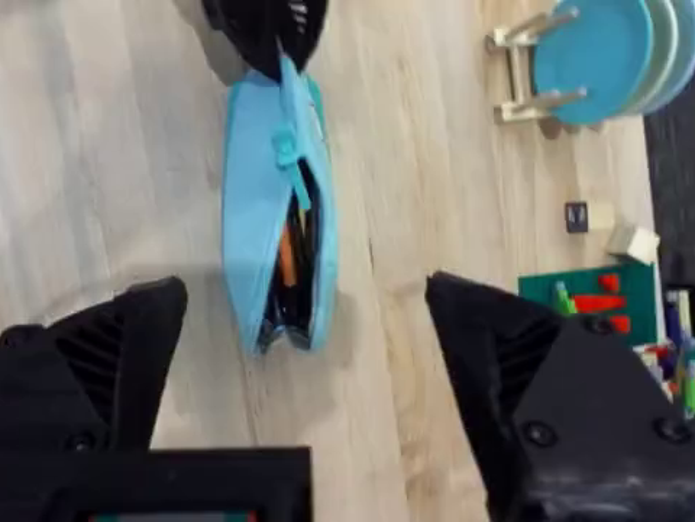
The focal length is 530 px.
How long is the light-blue bag in actual size? I need it in cm.
19.0 centimeters

